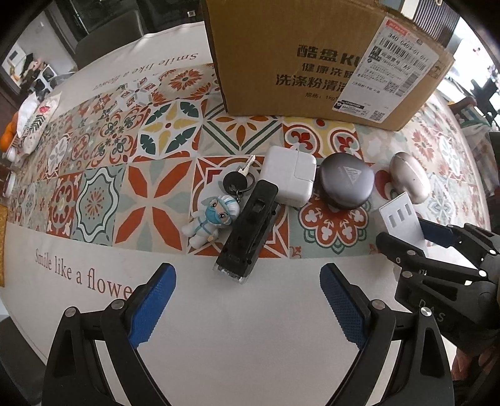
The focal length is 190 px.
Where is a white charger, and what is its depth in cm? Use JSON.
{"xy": [288, 174], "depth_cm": 14.8}
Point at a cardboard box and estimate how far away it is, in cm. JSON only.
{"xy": [312, 52], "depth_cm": 10.7}
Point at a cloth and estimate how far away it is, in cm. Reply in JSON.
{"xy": [234, 327], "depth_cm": 14.5}
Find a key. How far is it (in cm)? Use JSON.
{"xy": [216, 215], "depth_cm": 14.6}
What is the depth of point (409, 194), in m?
0.147
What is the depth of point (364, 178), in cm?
14.6
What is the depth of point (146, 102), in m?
0.222
